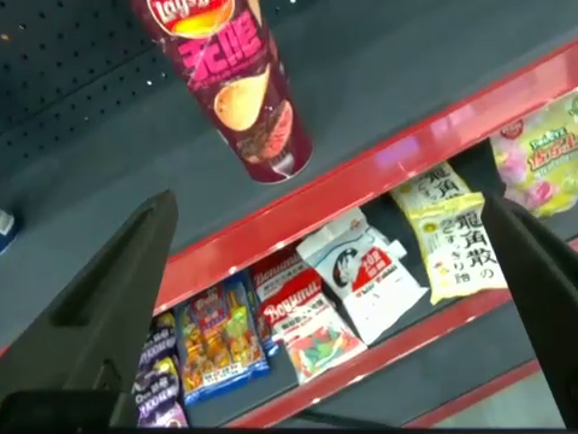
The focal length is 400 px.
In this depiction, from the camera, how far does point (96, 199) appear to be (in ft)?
1.457

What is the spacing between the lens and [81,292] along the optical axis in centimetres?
8.6

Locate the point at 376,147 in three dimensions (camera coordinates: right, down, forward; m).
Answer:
(0.073, -0.058, 0.330)

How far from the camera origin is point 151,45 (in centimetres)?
51.6

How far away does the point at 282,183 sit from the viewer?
338mm

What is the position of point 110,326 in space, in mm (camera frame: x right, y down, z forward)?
(-37, 22, 82)

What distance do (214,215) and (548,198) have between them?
22.82 inches

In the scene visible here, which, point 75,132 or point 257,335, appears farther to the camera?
point 257,335

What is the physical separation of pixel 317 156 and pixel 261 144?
0.057 meters

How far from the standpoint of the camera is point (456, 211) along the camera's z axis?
71.7cm

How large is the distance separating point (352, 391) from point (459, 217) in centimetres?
55.8

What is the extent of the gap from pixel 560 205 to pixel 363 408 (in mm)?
654

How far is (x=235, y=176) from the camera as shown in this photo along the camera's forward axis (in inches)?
14.49

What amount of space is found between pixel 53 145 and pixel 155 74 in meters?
0.175

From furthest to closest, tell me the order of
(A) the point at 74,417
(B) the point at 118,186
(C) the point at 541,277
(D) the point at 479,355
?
(D) the point at 479,355, (B) the point at 118,186, (C) the point at 541,277, (A) the point at 74,417

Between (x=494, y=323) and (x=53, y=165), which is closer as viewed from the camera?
(x=53, y=165)

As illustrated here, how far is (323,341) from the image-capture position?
0.668 metres

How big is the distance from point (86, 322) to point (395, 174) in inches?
11.82

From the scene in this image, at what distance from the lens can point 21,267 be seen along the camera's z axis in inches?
16.74

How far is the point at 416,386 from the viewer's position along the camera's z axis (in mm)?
962

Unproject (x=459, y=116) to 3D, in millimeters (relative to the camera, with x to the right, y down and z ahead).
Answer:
(144, -85, 330)

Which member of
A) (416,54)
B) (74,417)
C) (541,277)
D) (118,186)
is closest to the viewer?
(74,417)
